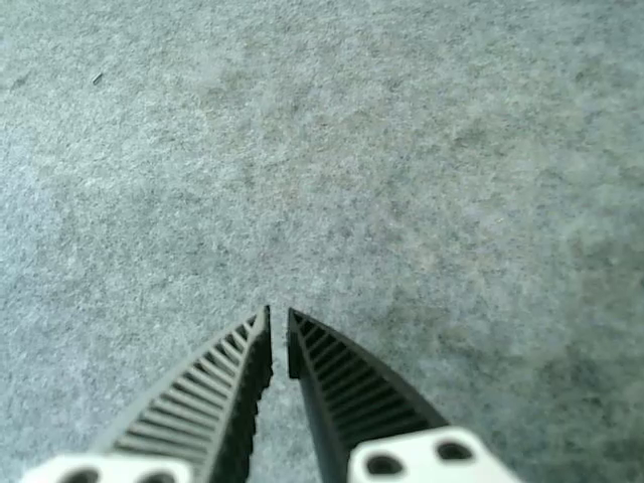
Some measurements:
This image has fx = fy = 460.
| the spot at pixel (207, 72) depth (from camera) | 7.9in |
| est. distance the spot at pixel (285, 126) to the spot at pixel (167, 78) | 2.4in |
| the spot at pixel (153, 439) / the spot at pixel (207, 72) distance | 6.3in |
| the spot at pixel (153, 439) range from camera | 3.3in |
